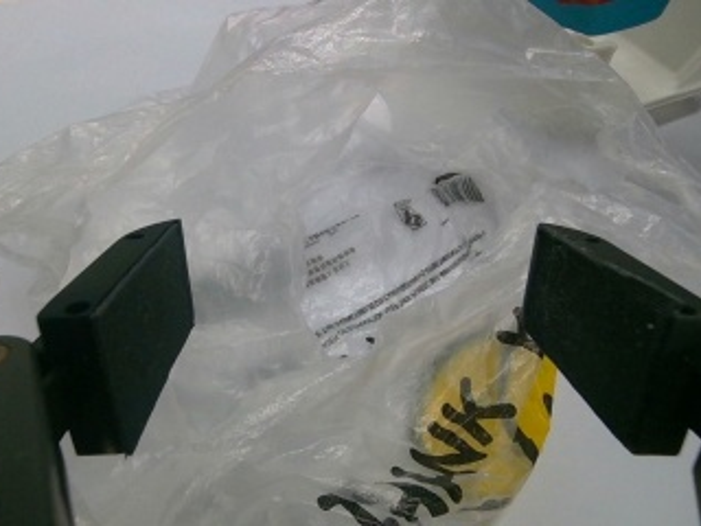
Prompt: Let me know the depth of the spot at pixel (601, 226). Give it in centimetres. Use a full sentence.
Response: From the lens, the spot at pixel (601, 226) is about 33.7 centimetres away.

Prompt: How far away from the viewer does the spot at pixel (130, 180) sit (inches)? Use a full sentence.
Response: The distance from the camera to the spot at pixel (130, 180) is 9.3 inches.

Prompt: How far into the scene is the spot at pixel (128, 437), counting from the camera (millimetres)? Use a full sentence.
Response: The spot at pixel (128, 437) lies at roughly 76 millimetres from the camera.

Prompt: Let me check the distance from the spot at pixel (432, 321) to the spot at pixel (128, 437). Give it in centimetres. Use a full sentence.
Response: The real-world distance between the spot at pixel (432, 321) and the spot at pixel (128, 437) is approximately 19.3 centimetres.

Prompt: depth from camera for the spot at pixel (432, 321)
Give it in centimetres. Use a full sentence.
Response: Relative to the camera, the spot at pixel (432, 321) sits at a depth of 25.2 centimetres.

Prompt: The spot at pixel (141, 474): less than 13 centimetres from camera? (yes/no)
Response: No

